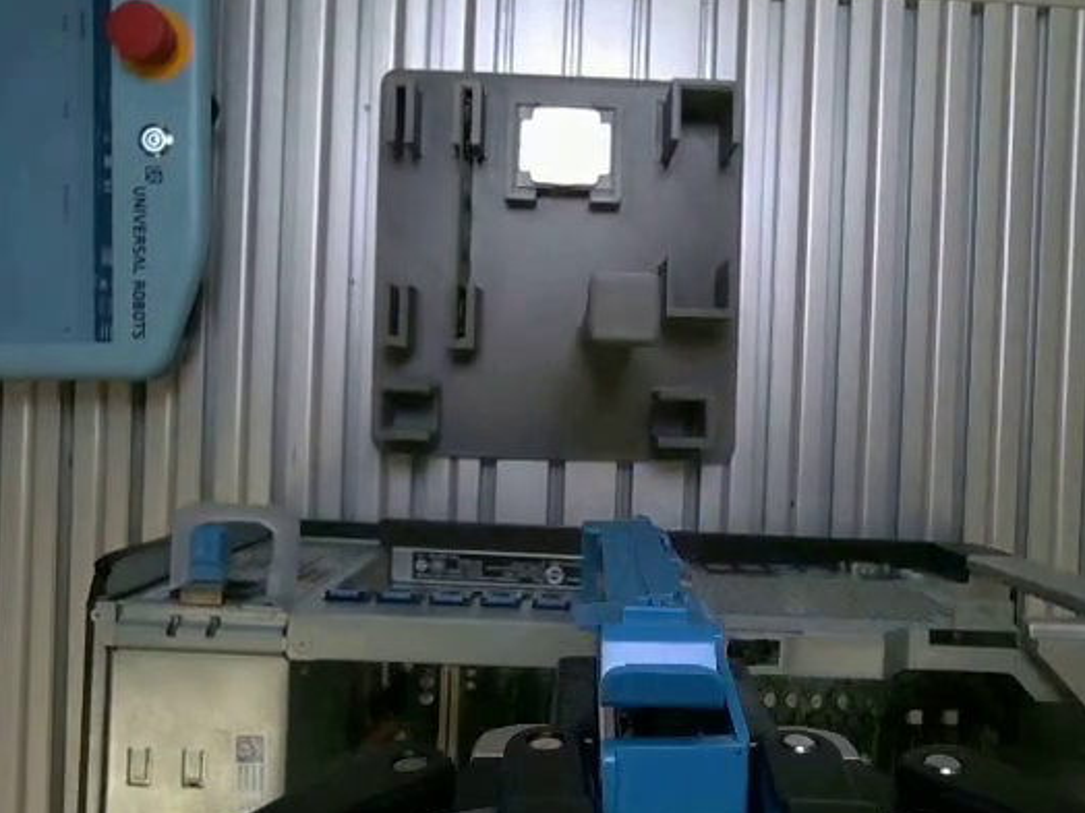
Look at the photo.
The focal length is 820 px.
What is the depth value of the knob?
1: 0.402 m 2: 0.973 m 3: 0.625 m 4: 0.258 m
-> 1: 0.402 m
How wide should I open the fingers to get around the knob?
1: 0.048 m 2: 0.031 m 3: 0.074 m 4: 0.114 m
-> 2: 0.031 m
